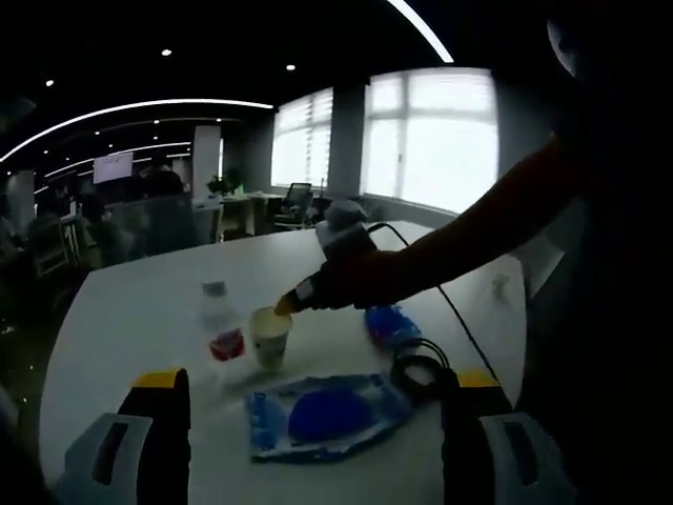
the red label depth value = 10.5 inches
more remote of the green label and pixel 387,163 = green label not found
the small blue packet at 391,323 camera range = 16.2 inches
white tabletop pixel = 136,305
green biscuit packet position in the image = not in view
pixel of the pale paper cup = 269,335
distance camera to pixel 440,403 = 10.1 inches
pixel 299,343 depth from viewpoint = 15.2 inches
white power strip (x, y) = not in the image
